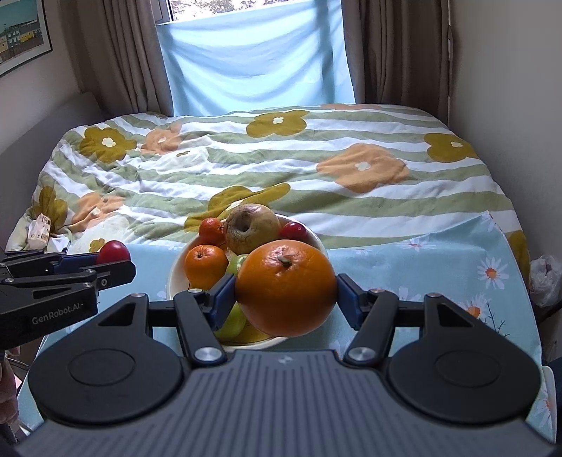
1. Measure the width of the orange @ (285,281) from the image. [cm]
4.9 centimeters
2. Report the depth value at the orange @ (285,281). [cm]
Estimated at 11.6 centimeters.
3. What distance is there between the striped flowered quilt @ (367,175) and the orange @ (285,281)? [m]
~0.683 meters
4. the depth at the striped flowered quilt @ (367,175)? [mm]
The depth is 736 millimeters.
